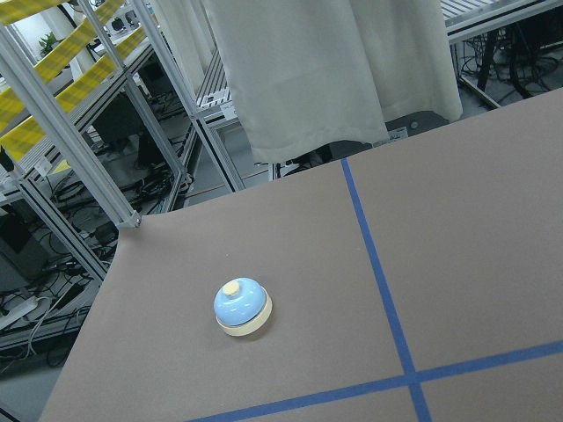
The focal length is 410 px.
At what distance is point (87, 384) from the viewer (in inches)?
18.59

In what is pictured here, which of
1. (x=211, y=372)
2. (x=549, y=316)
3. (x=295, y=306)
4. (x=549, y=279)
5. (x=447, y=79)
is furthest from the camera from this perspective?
(x=447, y=79)

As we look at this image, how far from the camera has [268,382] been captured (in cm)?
39.5

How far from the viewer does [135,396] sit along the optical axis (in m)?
0.437

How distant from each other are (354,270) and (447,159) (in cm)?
22.8

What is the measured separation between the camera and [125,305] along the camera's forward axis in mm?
565

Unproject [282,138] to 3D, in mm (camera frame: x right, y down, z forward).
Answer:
(4, -228, 1249)

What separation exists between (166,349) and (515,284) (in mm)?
377

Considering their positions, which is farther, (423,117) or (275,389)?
(423,117)

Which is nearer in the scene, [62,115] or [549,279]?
[549,279]

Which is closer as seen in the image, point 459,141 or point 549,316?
point 549,316

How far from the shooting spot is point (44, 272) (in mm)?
2044

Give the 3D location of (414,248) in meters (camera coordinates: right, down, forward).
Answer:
(0.151, 0.040, 0.464)

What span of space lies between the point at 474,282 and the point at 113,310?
1.505ft

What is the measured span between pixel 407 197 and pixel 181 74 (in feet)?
2.914

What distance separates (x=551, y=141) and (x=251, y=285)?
0.425 metres

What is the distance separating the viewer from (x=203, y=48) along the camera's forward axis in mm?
1605

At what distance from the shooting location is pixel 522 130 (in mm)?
562

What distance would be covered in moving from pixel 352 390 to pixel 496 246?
21.4 cm

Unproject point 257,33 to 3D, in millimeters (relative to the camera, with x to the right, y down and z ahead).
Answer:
(-64, -477, 1087)

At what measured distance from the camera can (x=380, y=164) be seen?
61.9cm

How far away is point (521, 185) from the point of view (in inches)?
18.97

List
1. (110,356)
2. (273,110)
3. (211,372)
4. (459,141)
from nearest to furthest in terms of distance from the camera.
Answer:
(211,372)
(110,356)
(459,141)
(273,110)
